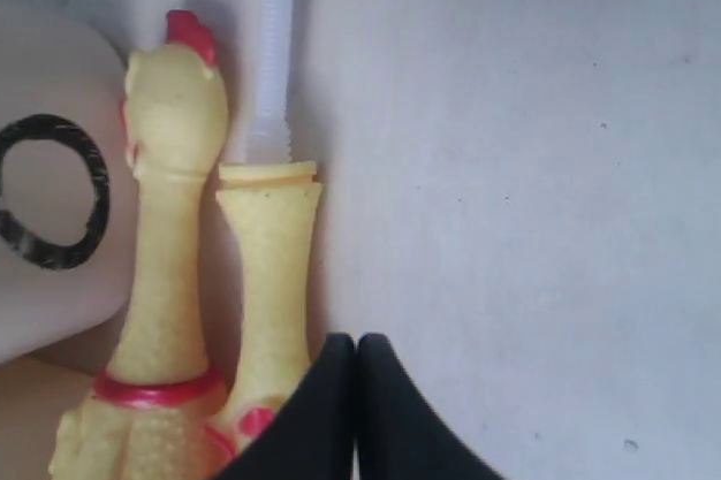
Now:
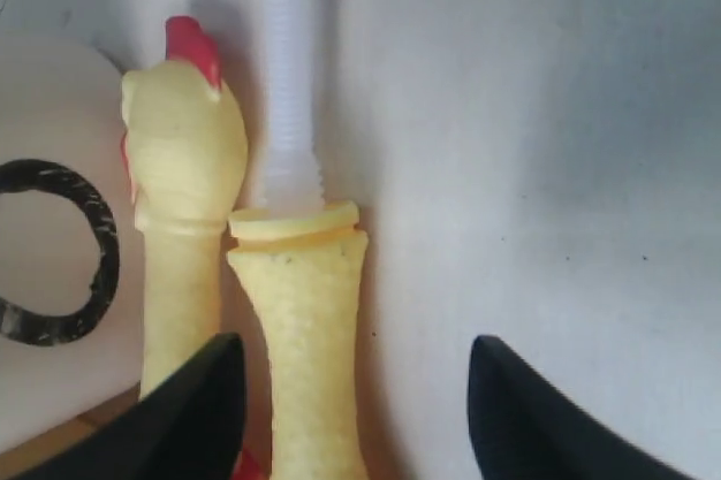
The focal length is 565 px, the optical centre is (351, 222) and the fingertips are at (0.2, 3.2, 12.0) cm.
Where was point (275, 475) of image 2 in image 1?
[243, 360]
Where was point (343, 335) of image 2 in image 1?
[300, 254]
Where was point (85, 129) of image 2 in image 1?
[90, 95]
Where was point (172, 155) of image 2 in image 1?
[171, 118]
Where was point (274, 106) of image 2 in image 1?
[259, 84]
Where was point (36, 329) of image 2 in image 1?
[44, 254]
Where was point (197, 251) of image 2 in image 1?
[184, 194]
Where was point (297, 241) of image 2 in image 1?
[274, 181]
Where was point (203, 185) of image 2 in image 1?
[194, 144]
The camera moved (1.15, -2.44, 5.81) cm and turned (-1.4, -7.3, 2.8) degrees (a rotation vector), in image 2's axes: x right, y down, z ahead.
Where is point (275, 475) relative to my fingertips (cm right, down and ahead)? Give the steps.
Match in image 1: (243, 360)
Lens distortion: small
Corrected for the turn = (243, 360) rotated by (1.4, 7.3, -2.8) degrees = (323, 347)
Disparity in y = 347 - 475 = -128 px
Pixels from centre = 347 - 222 = 125 px
Depth = (focal length · move down - pixels from centre · move ahead) / disparity = (565 · (-2.44) - 125 · 5.81) / (-128) = (-1378.6 - 726.25) / (-128) = -2104.85 / (-128) = 16.4 cm
Right of the camera = (x - centre x) · depth / focal length = (275 - 351) · 16.4 / 565 = -2.2 cm
Down from the camera = (y - centre y) · depth / focal length = (475 - 222) · 16.4 / 565 = 7.3 cm
From the fingertips = (right, down, depth) - fingertips = (-2.2, 7.3, 16.4) - (0.2, 3.2, 12.0) = (-2.4, 4.1, 4.4) cm
Would closing now pinch that exact spot? no
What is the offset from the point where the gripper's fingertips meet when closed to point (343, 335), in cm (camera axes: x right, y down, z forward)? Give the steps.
Match in image 1: (300, 254)
Lens distortion: small
Corrected for the turn = (300, 254) rotated by (1.4, 7.3, -2.8) degrees = (373, 241)
Disparity in y = 241 - 335 = -94 px
Pixels from centre = 241 - 222 = 19 px
Depth = (focal length · move down - pixels from centre · move ahead) / disparity = (565 · (-2.44) - 19 · 5.81) / (-94) = (-1378.6 - 110.39) / (-94) = -1488.99 / (-94) = 15.8 cm
Right of the camera = (x - centre x) · depth / focal length = (343 - 351) · 15.8 / 565 = -0.2 cm
Down from the camera = (y - centre y) · depth / focal length = (335 - 222) · 15.8 / 565 = 3.2 cm
From the fingertips = (right, down, depth) - fingertips = (-0.2, 3.2, 15.8) - (0.2, 3.2, 12.0) = (-0.4, 0.0, 3.8) cm
Would closing now pinch that exact spot? no
